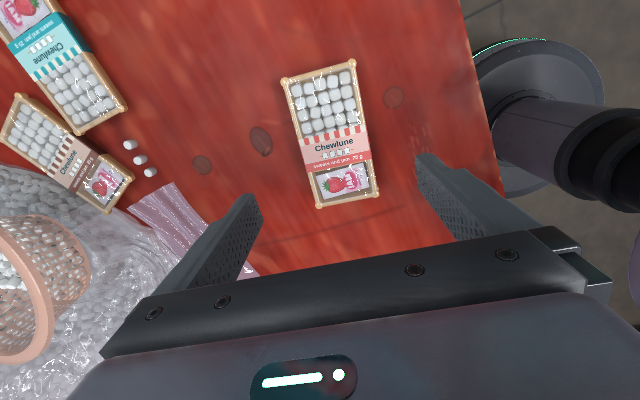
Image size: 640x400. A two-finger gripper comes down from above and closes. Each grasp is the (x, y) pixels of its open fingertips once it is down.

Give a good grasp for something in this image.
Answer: [[293, 146], [375, 127]]

